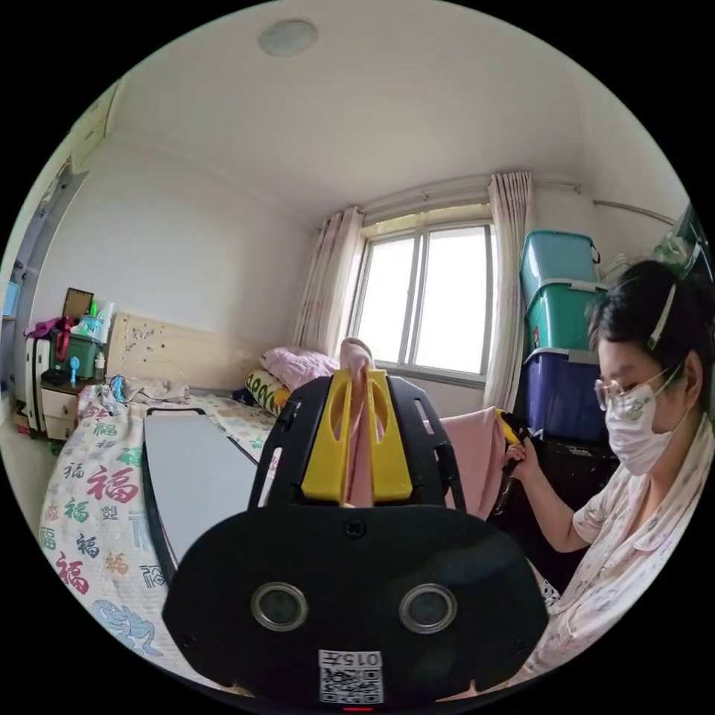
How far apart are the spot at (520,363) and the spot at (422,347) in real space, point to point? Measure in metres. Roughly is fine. 1.4 m
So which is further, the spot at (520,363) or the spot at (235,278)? the spot at (235,278)
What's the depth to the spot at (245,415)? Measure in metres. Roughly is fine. 2.2 m
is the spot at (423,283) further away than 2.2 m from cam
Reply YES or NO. YES
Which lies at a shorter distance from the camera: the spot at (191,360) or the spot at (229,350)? the spot at (191,360)
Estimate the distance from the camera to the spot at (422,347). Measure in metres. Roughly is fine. 2.9 m
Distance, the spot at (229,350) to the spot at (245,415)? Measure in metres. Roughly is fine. 1.3 m
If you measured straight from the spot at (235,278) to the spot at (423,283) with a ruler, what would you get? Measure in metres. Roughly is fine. 3.0 m
